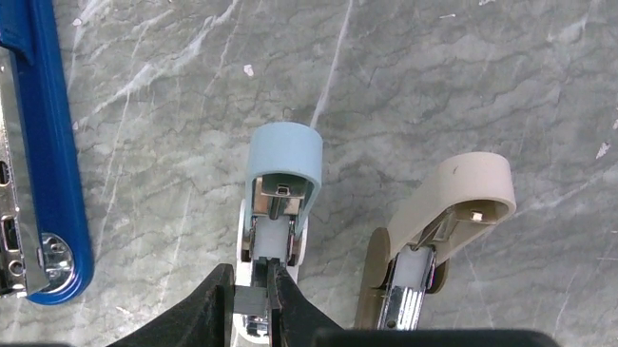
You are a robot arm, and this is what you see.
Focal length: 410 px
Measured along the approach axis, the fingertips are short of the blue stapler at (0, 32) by 6.7 centimetres.
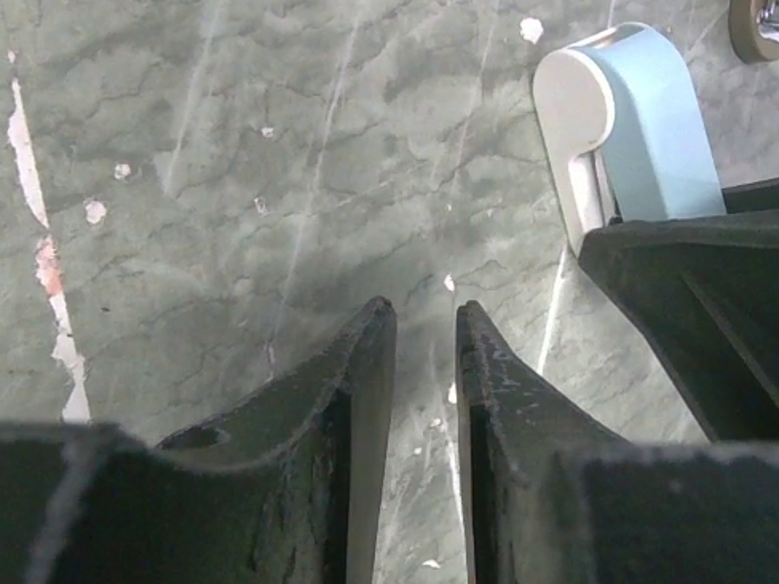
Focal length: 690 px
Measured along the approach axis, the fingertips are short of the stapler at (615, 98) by 4.6 centimetres.
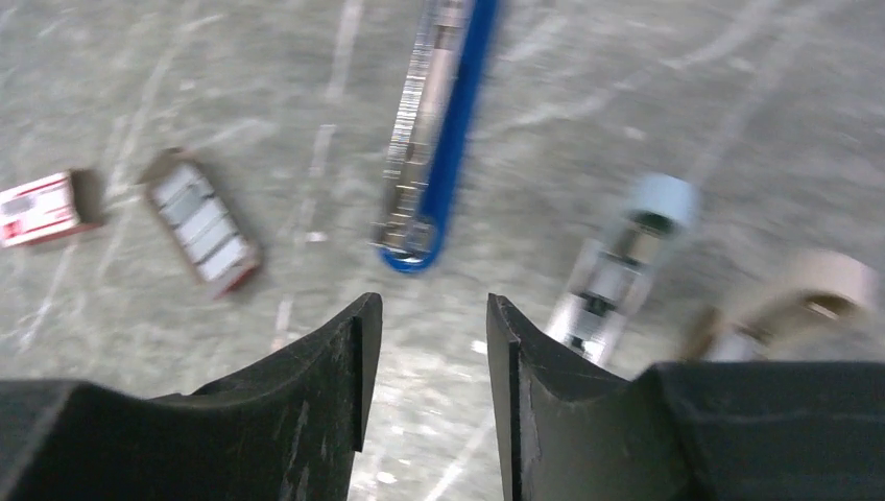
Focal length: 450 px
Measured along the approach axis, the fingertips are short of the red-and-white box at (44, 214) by 12.0 centimetres.
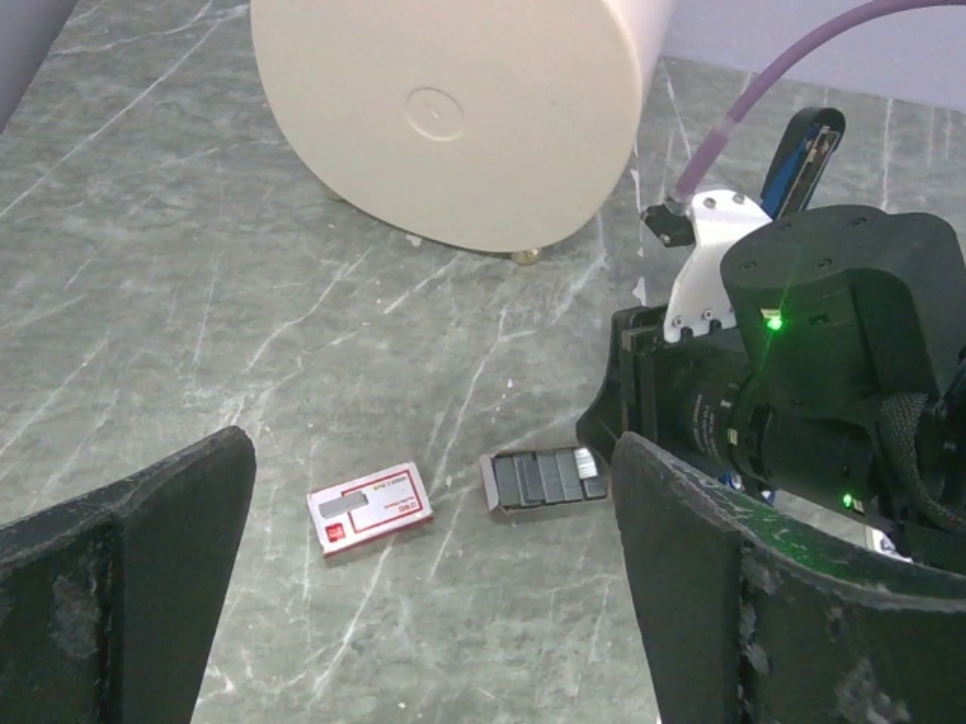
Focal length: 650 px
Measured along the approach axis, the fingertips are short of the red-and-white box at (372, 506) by 9.9 centimetres.
